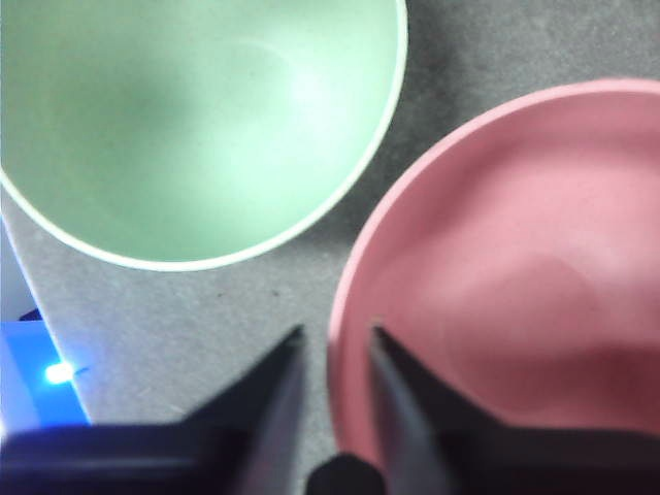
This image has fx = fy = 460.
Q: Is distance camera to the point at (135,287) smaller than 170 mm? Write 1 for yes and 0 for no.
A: 0
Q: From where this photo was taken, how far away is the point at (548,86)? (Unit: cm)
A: Roughly 20.9 cm
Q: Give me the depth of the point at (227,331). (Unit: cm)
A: Roughly 22.0 cm
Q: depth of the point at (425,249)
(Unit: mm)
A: Roughly 184 mm
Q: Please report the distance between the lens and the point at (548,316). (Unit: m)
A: Roughly 0.198 m
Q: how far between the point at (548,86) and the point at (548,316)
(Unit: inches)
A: Roughly 4.0 in
